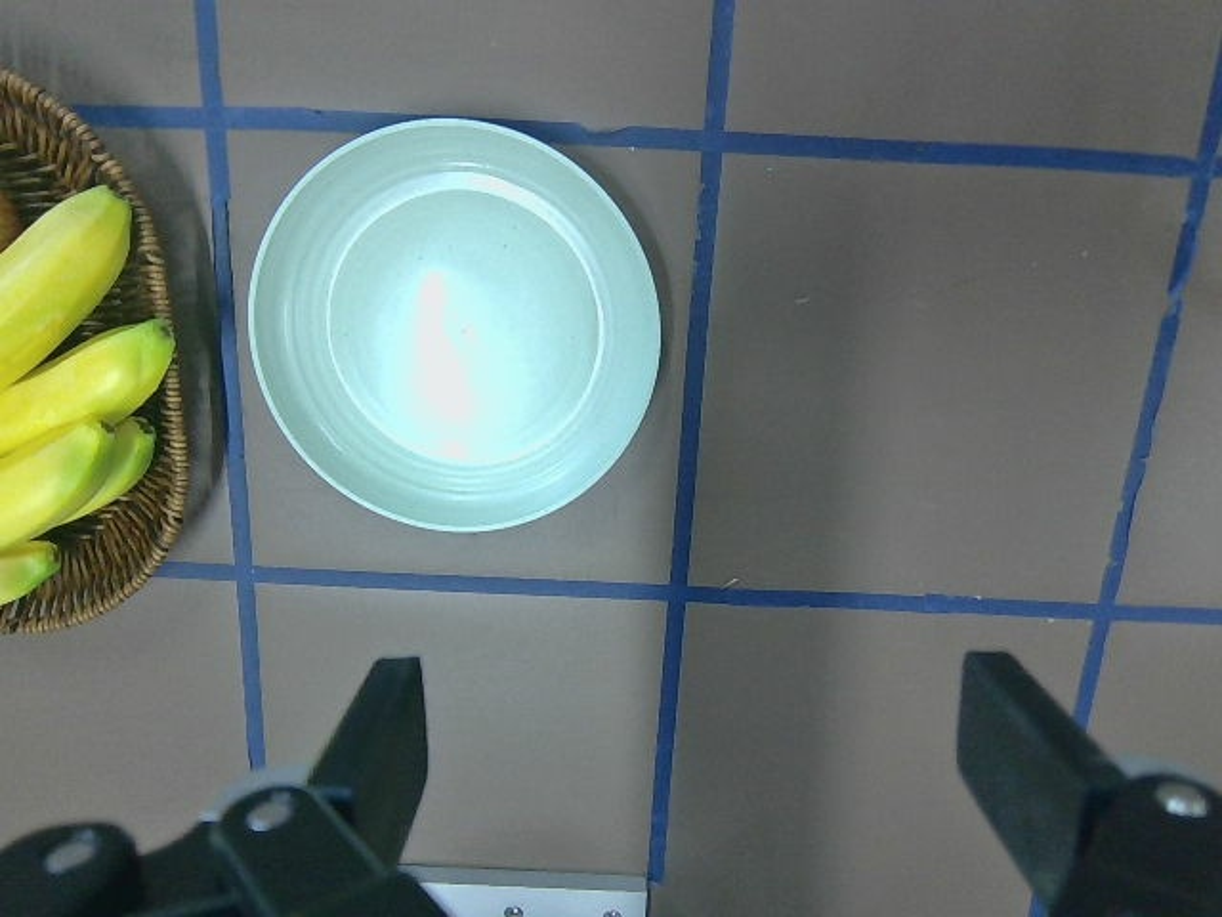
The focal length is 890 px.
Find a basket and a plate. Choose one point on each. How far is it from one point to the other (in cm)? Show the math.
Basket: at (52, 157), depth ~ 41.6 cm
Plate: at (455, 335), depth ~ 44.7 cm
Offset in the image plane ~ 20.0 cm
Depth offset = 44.7 - 41.6 = 3.1 cm
Distance = sqrt(offset in the image plane**2 + depth offset**2) = sqrt(20.0**2 + 3.1**2) = 20.2 cm
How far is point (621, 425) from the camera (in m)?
0.446
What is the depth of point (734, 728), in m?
0.516
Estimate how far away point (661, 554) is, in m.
0.486
